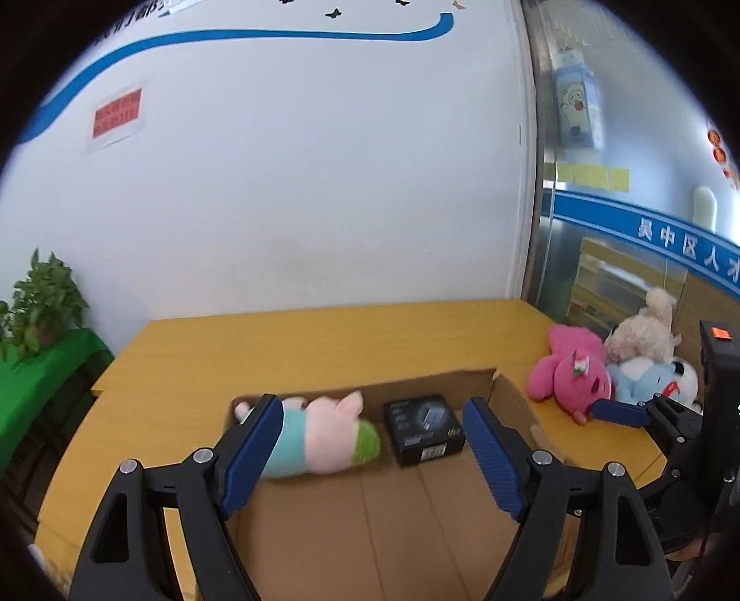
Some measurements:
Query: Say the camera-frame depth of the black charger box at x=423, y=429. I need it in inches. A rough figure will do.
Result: 14
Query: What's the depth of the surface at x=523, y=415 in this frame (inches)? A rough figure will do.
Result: 15
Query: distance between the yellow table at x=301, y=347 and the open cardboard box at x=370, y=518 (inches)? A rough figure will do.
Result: 17
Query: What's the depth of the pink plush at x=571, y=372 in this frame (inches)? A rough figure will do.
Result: 17
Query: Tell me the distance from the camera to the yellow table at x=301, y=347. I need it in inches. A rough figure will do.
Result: 25
